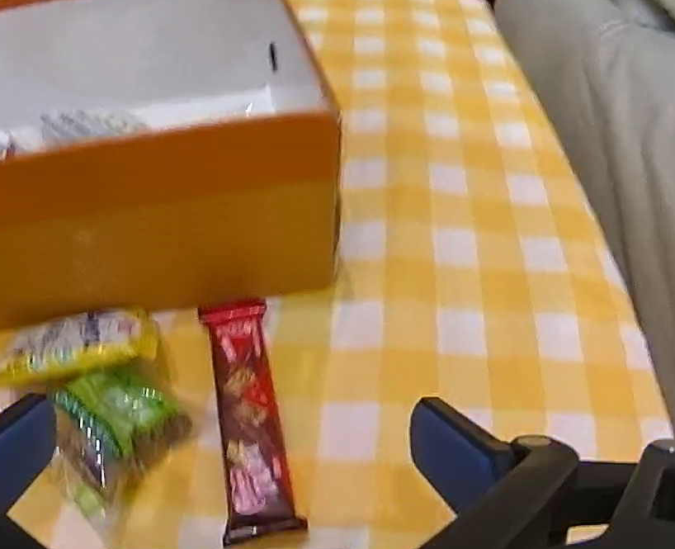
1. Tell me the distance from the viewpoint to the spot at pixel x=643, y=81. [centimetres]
Roughly 57.7 cm
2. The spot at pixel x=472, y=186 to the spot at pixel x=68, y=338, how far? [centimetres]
Roughly 27.0 cm
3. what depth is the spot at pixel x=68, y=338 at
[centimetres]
Roughly 26.8 cm
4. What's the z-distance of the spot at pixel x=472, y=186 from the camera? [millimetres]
Roughly 404 mm
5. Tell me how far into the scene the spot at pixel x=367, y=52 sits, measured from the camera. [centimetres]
Roughly 52.0 cm
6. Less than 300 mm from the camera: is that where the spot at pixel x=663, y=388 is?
Nope
